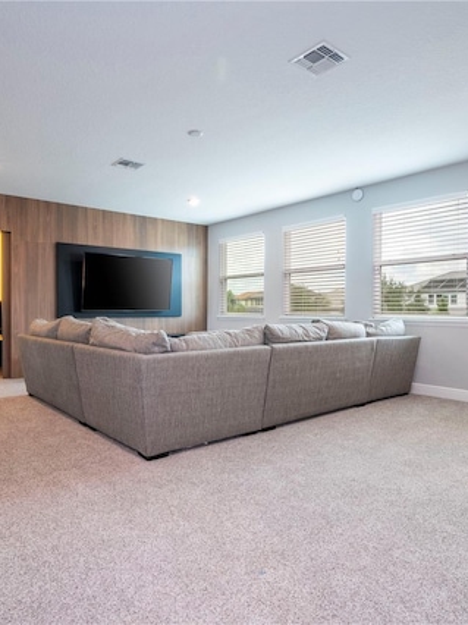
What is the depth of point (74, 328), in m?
3.474
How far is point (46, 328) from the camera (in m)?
4.020
